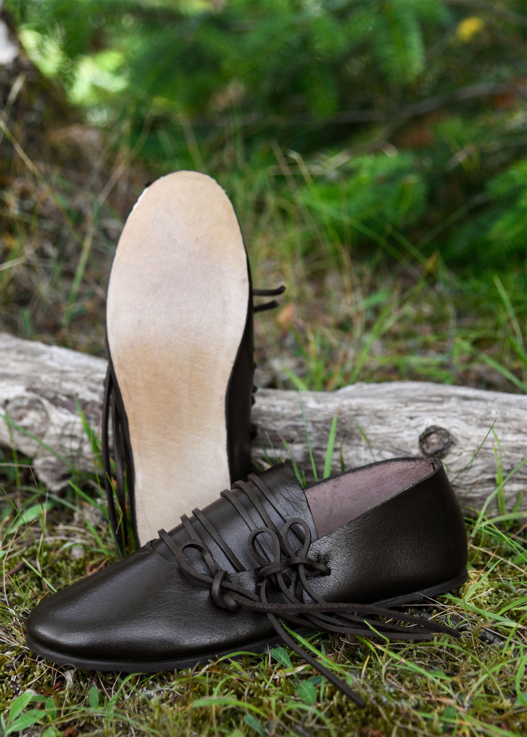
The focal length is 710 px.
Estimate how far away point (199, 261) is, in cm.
49.9
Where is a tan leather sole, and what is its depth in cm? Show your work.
Pixel: (177, 342)
Endpoints: (168, 528), (183, 171)
Apparent size = √((183 − 168)² + (528 − 171)²) = 357 px
True size ≈ 24.5 cm
Depth = focal length × true size ÷ apparent size = 710 × 24.5 ÷ 357 = 48.7 cm
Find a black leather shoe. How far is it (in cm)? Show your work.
Pixel: (269, 573)
Endpoints: (27, 638), (461, 520)
Apparent size = √((461 − 27)² + (638 − 520)²) = 450 px
True size ≈ 24.4 cm
Depth = focal length × true size ÷ apparent size = 710 × 24.4 ÷ 450 = 38.5 cm
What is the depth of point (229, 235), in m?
0.505
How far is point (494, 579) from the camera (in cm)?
43.5
